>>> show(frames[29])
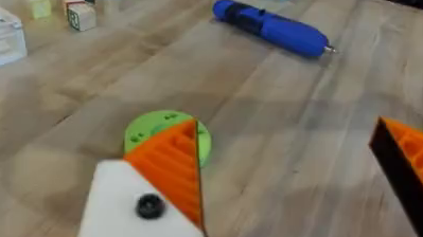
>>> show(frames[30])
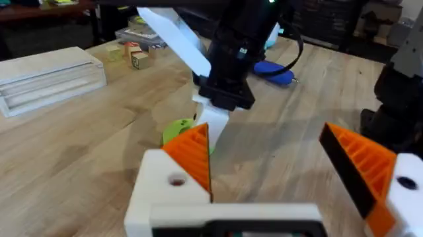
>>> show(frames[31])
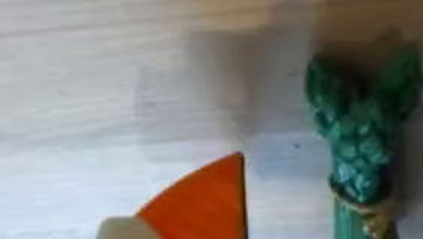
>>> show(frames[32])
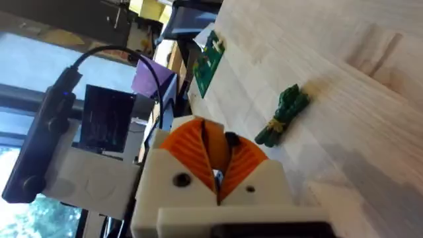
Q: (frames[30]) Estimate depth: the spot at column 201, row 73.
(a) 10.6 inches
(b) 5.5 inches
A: (a)
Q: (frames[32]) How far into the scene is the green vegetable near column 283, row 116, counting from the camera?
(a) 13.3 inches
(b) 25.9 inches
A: (a)
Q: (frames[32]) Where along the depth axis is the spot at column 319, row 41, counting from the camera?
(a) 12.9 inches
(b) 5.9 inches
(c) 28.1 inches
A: (a)
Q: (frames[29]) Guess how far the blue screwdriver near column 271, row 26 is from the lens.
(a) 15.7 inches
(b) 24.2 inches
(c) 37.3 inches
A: (b)
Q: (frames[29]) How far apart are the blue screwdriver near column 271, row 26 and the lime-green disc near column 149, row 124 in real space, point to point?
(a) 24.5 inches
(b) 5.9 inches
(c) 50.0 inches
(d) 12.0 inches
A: (d)
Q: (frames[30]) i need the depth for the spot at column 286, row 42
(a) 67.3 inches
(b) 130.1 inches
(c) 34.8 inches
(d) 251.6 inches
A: (c)
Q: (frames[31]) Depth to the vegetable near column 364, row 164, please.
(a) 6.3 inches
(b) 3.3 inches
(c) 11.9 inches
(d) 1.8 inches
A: (a)
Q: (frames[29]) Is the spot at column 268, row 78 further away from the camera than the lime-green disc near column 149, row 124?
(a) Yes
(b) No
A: (a)
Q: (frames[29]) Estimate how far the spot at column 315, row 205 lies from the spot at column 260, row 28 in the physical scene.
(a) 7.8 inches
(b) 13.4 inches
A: (b)
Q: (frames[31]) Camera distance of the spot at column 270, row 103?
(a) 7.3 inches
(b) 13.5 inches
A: (a)
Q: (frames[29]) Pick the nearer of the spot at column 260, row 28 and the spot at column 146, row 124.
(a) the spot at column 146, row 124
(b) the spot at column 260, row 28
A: (a)
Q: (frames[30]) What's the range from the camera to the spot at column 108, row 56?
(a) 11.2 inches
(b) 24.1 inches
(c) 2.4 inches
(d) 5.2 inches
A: (b)
